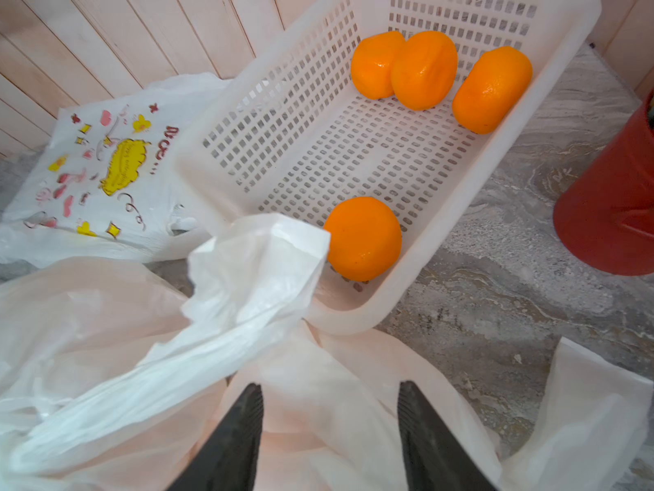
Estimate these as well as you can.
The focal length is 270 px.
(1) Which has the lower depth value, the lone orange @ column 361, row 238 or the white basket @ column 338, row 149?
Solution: lone orange
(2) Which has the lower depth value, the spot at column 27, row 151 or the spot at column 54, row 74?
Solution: spot at column 54, row 74
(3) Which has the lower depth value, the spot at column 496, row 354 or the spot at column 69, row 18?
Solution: spot at column 496, row 354
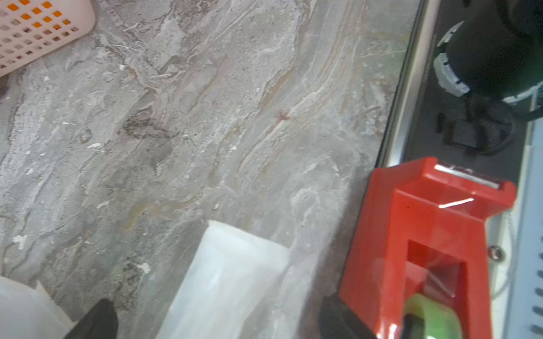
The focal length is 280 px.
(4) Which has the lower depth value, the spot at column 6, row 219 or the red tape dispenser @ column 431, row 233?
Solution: red tape dispenser @ column 431, row 233
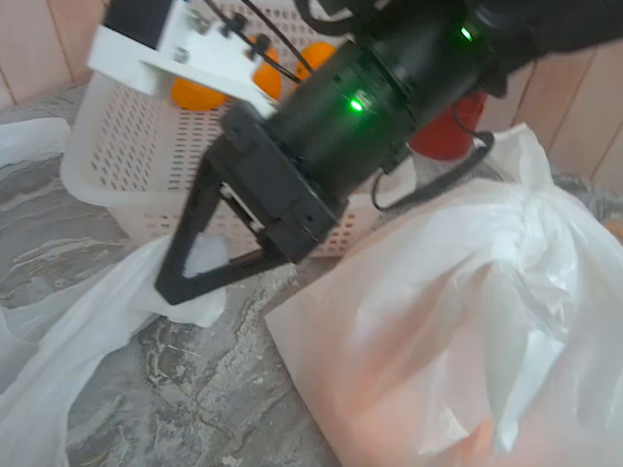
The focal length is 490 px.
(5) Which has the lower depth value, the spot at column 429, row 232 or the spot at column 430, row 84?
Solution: spot at column 430, row 84
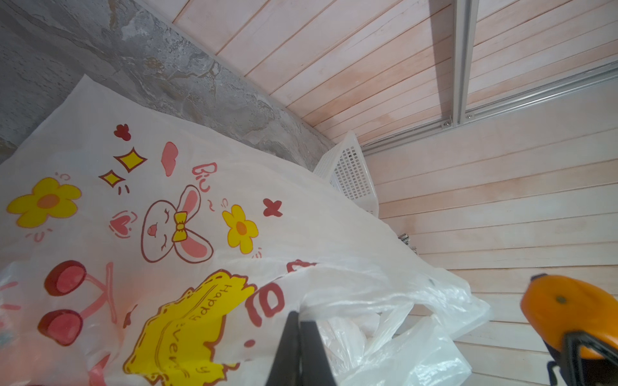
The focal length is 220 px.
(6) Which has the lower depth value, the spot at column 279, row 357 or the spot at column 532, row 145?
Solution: spot at column 279, row 357
